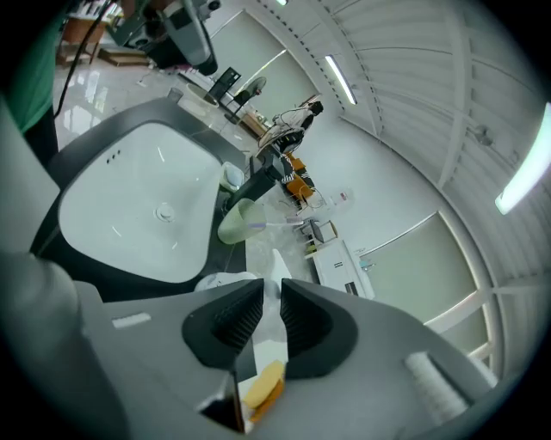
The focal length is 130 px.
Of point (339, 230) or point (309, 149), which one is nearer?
point (339, 230)

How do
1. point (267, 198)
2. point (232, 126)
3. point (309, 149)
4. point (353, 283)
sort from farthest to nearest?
point (309, 149) → point (232, 126) → point (267, 198) → point (353, 283)

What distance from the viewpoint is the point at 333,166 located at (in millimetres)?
3041

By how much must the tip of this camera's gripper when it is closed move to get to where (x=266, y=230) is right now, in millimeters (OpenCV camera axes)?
(-77, 158, 1641)

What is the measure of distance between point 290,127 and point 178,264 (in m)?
1.803

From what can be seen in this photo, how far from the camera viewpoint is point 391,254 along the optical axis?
167.6cm

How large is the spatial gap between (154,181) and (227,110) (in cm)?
435.0

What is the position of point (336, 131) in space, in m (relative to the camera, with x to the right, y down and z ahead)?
(1.960, -2.574, 3.398)

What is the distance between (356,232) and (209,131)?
2.597 m

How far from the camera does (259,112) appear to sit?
3.477m

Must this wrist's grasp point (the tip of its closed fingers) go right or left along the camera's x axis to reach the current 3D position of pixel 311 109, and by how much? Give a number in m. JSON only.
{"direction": "right", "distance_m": 0.514}

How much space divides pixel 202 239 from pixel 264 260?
1.257 meters

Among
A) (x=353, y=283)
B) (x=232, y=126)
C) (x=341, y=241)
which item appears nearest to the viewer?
(x=353, y=283)

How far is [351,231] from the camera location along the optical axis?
2.250m

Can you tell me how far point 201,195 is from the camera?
12.44 inches

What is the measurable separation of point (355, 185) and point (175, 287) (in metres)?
3.132

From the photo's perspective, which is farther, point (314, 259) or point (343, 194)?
point (343, 194)

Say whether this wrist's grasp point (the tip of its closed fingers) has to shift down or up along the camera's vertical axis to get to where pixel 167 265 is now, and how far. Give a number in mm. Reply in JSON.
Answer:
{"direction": "down", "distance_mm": 34}

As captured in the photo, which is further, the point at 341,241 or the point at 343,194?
the point at 343,194

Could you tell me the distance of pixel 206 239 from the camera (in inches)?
10.52

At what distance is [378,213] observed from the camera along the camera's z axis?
2.022m

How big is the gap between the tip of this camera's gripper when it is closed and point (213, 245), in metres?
0.207

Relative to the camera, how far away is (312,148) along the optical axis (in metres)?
3.830

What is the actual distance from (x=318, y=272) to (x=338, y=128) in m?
4.134

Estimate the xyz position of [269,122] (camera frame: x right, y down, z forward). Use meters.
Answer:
(-0.118, -3.038, 3.749)

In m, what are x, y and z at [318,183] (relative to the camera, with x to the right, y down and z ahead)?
(1.172, -0.803, 3.153)

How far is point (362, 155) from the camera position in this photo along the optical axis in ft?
8.546
